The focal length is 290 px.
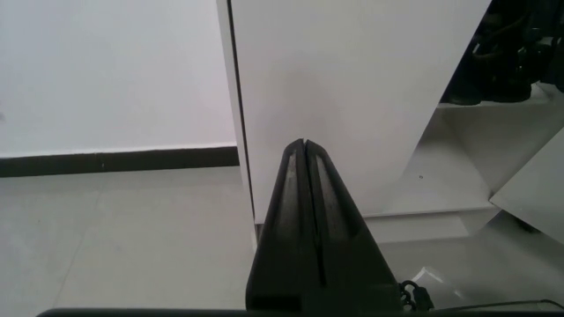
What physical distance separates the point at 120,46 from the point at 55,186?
409 mm

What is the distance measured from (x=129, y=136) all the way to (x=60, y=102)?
13.5 cm

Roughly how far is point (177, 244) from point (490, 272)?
630 millimetres

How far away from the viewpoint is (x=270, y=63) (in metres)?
0.261

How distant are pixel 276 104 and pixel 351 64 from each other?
3.20 inches

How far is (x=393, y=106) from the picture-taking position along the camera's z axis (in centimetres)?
31.3

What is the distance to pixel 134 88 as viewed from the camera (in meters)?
0.549

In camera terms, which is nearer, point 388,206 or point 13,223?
point 388,206

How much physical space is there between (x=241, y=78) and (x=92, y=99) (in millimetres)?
445

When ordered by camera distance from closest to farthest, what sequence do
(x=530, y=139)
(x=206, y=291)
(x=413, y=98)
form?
1. (x=413, y=98)
2. (x=530, y=139)
3. (x=206, y=291)

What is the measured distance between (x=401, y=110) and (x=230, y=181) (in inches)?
18.14

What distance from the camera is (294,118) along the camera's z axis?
311mm

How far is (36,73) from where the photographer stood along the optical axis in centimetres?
51.4

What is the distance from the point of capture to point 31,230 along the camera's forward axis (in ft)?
2.004

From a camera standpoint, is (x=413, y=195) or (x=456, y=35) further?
(x=413, y=195)

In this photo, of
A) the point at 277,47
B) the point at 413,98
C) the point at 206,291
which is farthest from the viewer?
the point at 206,291

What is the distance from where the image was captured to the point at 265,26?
9.32 inches

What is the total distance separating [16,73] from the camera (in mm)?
512

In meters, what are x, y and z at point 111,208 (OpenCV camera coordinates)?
(-0.381, 0.104, 0.644)

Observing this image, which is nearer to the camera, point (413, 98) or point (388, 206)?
point (413, 98)

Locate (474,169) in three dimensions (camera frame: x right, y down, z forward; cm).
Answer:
(37.2, 1.5, 55.4)

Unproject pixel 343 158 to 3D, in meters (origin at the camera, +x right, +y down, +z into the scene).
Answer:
(0.078, -0.005, 0.368)

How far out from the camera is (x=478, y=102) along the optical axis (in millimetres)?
376
